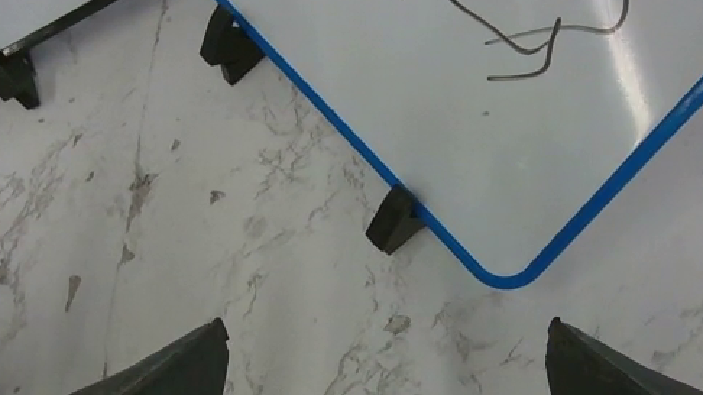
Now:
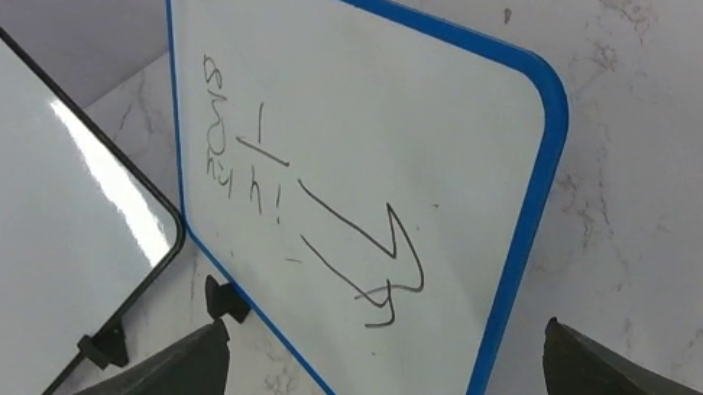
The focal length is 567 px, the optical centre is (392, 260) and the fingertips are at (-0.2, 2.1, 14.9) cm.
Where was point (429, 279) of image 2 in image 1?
[635, 17]
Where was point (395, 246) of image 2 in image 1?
out of view
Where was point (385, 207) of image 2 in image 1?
out of view
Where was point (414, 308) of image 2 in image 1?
[589, 55]
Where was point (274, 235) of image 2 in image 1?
out of view
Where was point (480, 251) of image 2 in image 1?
out of view
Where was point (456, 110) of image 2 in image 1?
out of view
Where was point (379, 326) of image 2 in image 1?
[514, 78]
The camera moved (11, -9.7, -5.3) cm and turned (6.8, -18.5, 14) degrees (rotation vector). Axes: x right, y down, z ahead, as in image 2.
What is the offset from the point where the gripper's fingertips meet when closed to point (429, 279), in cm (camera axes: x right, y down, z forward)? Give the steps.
Match in image 1: (635, 17)
Lens distortion: small
Without the rotation = (635, 17) rotated by (-6.8, 18.5, -14) degrees = (797, -28)
Shift in x = 797 − 429 = 368 px
Pixels from centre = 797 − 392 = 405 px
Depth = (focal length × move right − pixels from centre × move ahead) / shift = (567 × 11 − 405 × (-5.3)) / 368 = (6237 − (-2146.5)) / 368 = 8383.5 / 368 = 22.8 cm
Right of the camera = (x − centre x) × depth / focal length = (429 − 392) × 22.8 / 567 = 1.5 cm
Down from the camera = (y − centre y) × depth / focal length = (279 − 260) × 22.8 / 567 = 0.8 cm
Offset = (right, down, depth) − fingertips = (1.5, 0.8, 22.8) − (-0.2, 2.1, 14.9) = (1.7, -1.3, 7.9) cm
Between the fingers? no
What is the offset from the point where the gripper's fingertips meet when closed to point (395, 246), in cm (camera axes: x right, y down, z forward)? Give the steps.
Match in image 1: out of view, so can't triangulate
Depth by eye ≈ 23.9 cm
Right of the camera = (x − centre x) × depth / focal length = (395 − 392) × 23.9 / 567 = 0.1 cm
Down from the camera = (y − centre y) × depth / focal length = (246 − 260) × 23.9 / 567 = -0.6 cm
Offset = (right, down, depth) − fingertips = (0.1, -0.6, 23.9) − (-0.2, 2.1, 14.9) = (0.3, -2.7, 9.0) cm
Between the fingers? no
